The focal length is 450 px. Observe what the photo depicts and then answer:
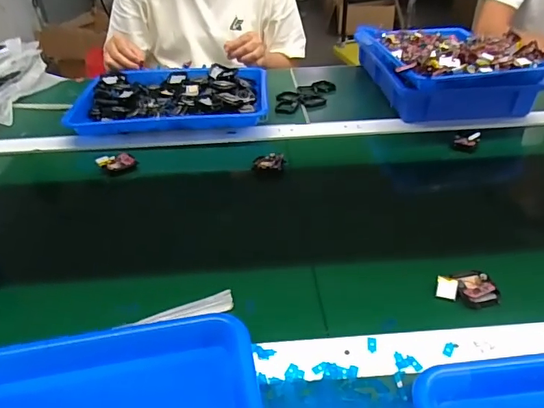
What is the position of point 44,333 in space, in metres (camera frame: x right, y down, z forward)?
(-0.230, 0.131, 0.456)

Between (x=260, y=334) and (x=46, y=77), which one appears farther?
(x=46, y=77)

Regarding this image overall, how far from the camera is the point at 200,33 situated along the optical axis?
3.438 ft

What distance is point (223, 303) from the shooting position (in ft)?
1.45

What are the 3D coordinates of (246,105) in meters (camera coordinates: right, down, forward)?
(-0.043, -0.166, 0.764)

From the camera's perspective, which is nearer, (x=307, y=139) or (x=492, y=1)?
(x=307, y=139)

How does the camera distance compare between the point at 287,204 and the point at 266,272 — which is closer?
the point at 266,272

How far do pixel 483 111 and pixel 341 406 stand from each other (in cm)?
56.8

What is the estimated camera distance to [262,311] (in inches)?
17.48

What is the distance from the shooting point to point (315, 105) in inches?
32.78

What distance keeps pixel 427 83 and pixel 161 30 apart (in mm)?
656

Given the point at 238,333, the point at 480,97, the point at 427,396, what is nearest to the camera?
the point at 427,396

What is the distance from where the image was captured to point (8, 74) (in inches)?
33.16

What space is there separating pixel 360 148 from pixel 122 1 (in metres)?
0.67

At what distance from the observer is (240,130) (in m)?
0.73

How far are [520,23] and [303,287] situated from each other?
0.95 meters

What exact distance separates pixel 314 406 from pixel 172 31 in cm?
92.6

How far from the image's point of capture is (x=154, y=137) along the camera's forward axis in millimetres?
711

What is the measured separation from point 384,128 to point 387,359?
0.45m

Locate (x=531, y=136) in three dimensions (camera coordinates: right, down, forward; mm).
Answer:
(682, -178, 1190)

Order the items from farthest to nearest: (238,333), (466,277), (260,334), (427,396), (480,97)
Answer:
(480,97) → (466,277) → (260,334) → (238,333) → (427,396)

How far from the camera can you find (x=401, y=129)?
0.75m

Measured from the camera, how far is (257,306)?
44.8 centimetres
